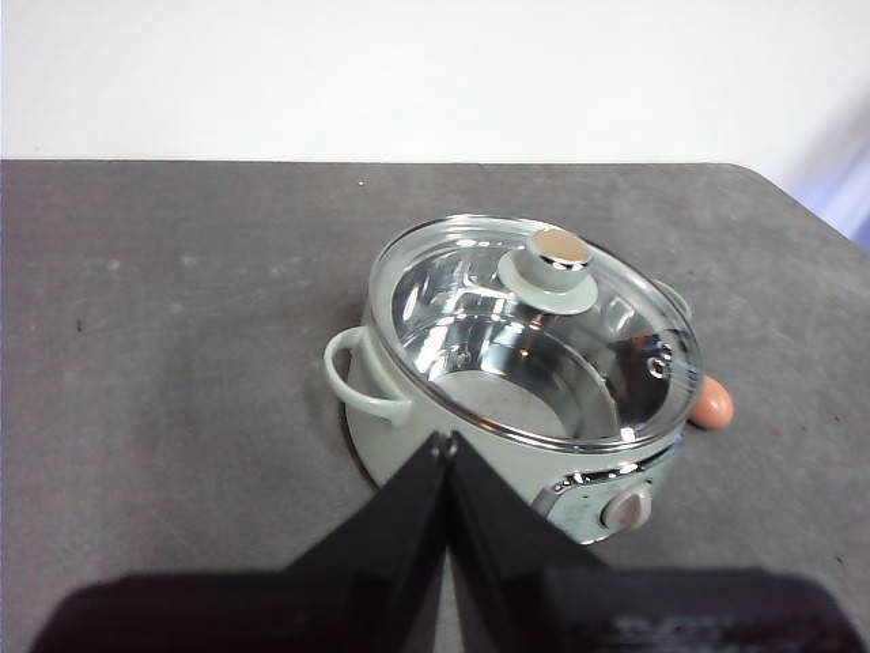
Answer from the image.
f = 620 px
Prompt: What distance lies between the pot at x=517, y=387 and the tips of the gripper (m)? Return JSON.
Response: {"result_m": 0.405}

